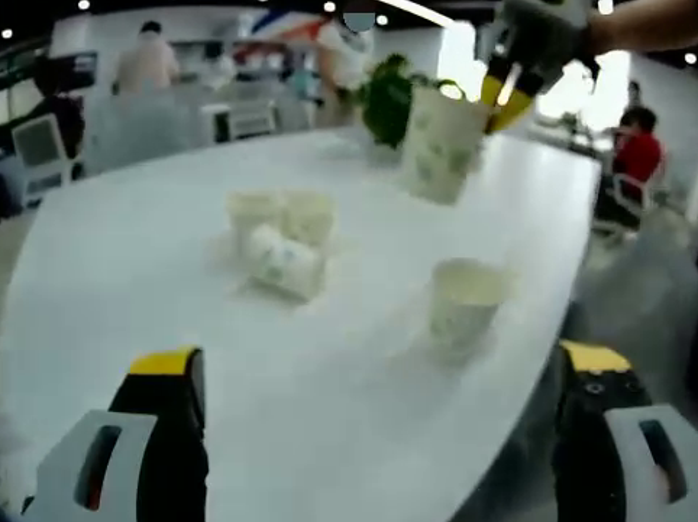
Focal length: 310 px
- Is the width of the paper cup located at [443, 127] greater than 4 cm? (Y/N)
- Y
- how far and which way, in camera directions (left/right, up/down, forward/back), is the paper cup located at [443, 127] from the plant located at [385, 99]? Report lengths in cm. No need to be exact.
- Right by 1 cm, then down by 27 cm, then back by 59 cm
